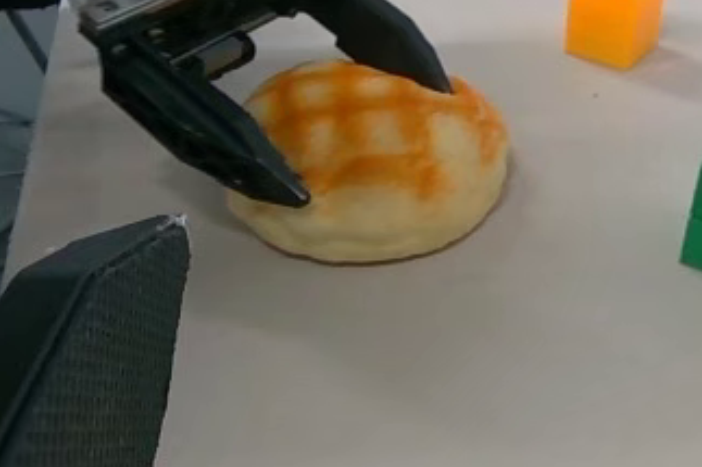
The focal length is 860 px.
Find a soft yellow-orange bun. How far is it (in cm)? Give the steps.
Location: (398, 159)
Endpoints: (283, 153), (500, 188)
Size in the image = √((500 − 283)² + (188 − 153)²) = 220 px
Physical size ≈ 7.0 cm
Distance = focal length × physical size / size in the image = 860 × 7.0 / 220 = 27.4 cm
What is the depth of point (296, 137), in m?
0.26
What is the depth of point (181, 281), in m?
0.10
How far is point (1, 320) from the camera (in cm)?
7.0
